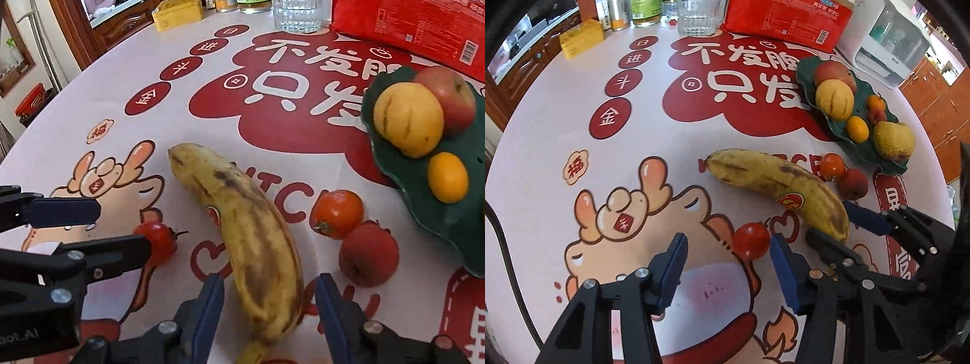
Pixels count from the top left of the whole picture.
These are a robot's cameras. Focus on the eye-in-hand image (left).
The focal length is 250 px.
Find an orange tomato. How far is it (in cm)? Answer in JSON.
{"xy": [337, 213], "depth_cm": 13.4}
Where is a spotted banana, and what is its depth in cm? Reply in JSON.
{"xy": [245, 243], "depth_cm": 11.7}
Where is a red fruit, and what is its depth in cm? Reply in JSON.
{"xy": [368, 253], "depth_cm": 11.5}
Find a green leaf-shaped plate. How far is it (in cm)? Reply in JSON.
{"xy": [468, 219], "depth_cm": 13.8}
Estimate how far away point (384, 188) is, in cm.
16.4
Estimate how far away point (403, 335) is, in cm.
11.7
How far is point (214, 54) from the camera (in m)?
0.28
